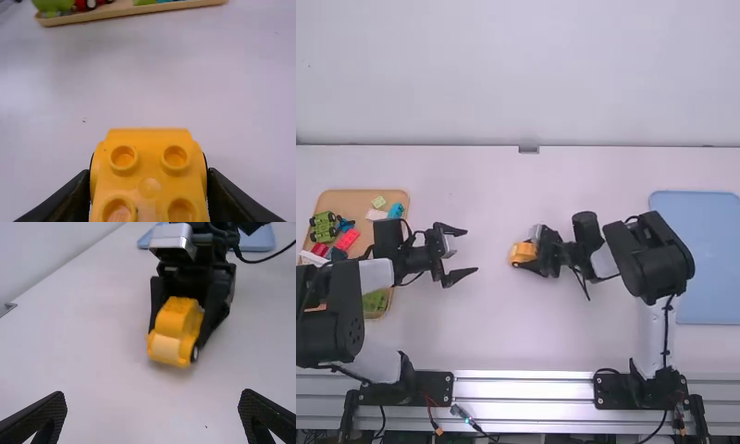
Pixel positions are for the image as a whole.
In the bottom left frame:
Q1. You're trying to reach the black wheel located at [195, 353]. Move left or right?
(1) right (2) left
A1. 1

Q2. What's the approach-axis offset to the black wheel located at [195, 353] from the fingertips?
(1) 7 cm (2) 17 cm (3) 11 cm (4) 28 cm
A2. 3

